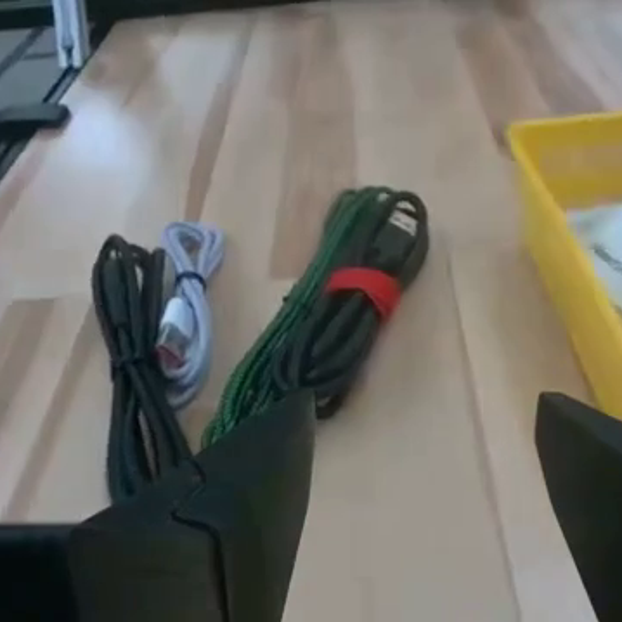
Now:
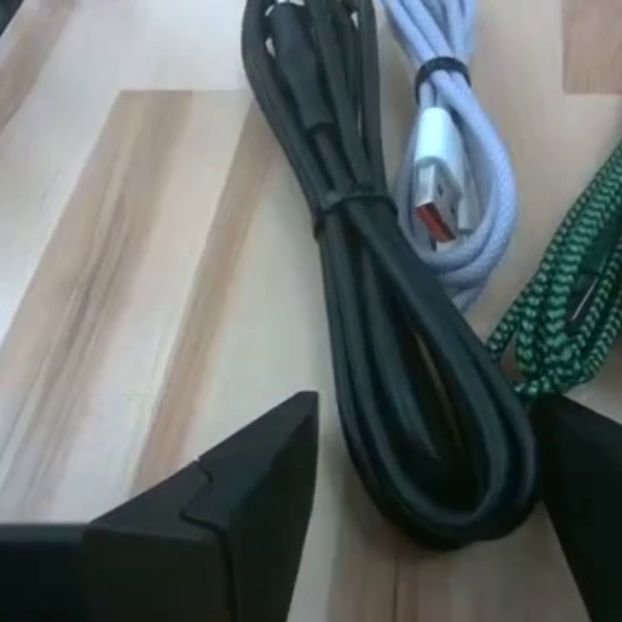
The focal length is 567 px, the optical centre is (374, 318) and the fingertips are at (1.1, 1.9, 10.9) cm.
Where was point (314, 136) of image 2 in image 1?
[117, 329]
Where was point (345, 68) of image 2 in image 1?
[137, 294]
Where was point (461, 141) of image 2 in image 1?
[192, 313]
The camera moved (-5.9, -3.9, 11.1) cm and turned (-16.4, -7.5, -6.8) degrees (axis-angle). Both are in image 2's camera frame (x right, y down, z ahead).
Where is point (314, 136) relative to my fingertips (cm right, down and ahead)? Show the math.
Same point in image 1: (117, 329)
Lens distortion: small
Without the rotation = (117, 329) rotated by (16.4, 7.5, 6.8) degrees = (203, 140)
Shift in x = 203 - 314 = -111 px
Pixels from centre = 203 - 374 = -171 px
Depth = (focal length * move right - pixels from centre * move ahead) / shift = (567 * (-5.9) - (-171) * 11.1) / (-111) = (-3345.3 - (-1898.1)) / (-111) = -1447.2 / (-111) = 13.0 cm
Right of the camera = (x - centre x) * depth / focal length = (314 - 374) * 13.0 / 567 = -1.4 cm
Down from the camera = (y - centre y) * depth / focal length = (136 - 318) * 13.0 / 567 = -4.2 cm
Offset = (right, down, depth) - fingertips = (-1.4, -4.2, 13.0) - (1.1, 1.9, 10.9) = (-2.5, -6.1, 2.1) cm
Would closing now pinch that exact spot? no
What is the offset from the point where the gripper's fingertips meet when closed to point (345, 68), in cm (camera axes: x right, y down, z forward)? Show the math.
Same point in image 1: (137, 294)
Lens distortion: small
Without the rotation = (137, 294) rotated by (16.4, 7.5, 6.8) degrees = (223, 105)
Shift in x = 223 - 345 = -122 px
Pixels from centre = 223 - 374 = -151 px
Depth = (focal length * move right - pixels from centre * move ahead) / shift = (567 * (-5.9) - (-151) * 11.1) / (-122) = (-3345.3 - (-1676.1)) / (-122) = -1669.2 / (-122) = 13.7 cm
Right of the camera = (x - centre x) * depth / focal length = (345 - 374) * 13.7 / 567 = -0.7 cm
Down from the camera = (y - centre y) * depth / focal length = (68 - 318) * 13.7 / 567 = -6.0 cm
Offset = (right, down, depth) - fingertips = (-0.7, -6.0, 13.7) - (1.1, 1.9, 10.9) = (-1.8, -7.9, 2.8) cm
Would closing now pinch that exact spot? no
